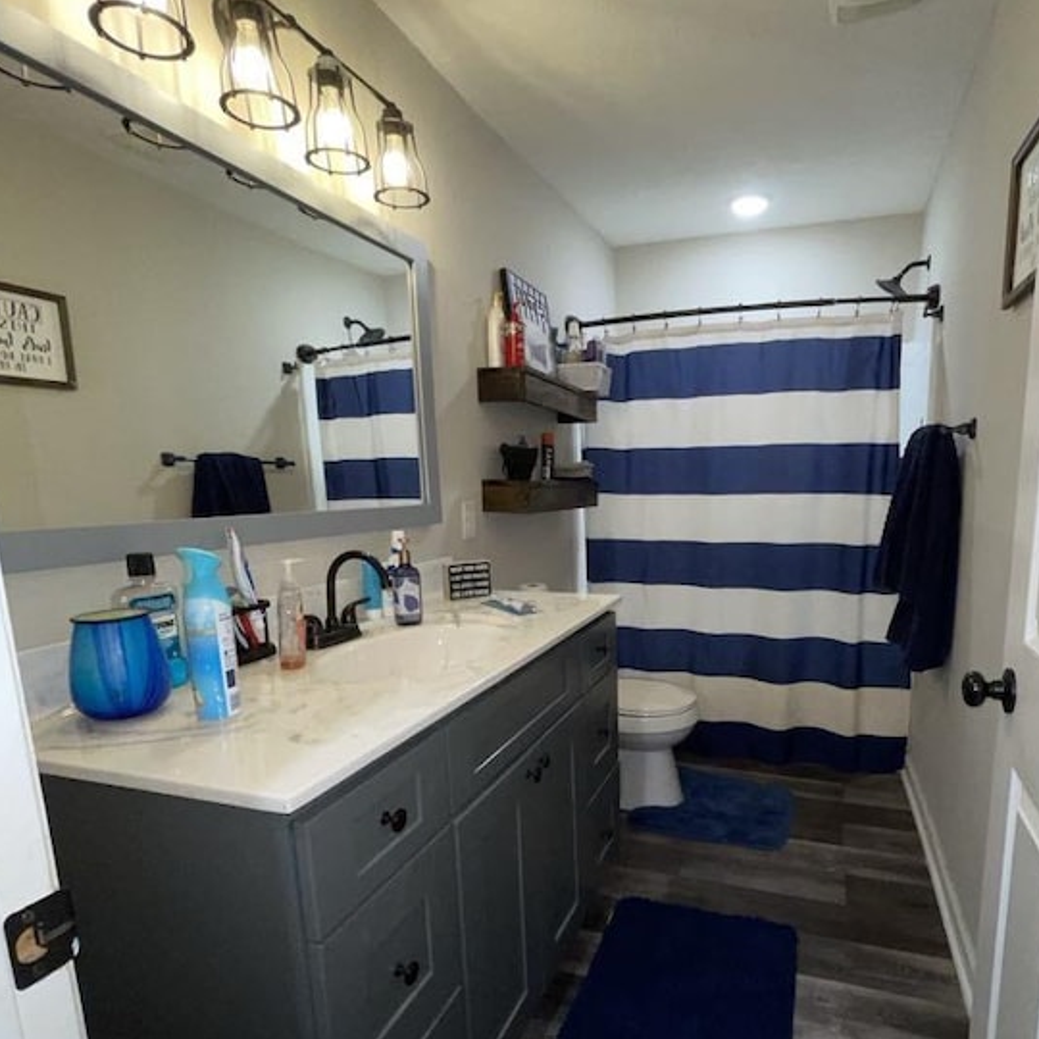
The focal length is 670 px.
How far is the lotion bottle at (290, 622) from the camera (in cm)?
126.0
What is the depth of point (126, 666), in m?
0.94
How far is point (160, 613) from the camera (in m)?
1.10
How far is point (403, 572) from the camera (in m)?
1.60
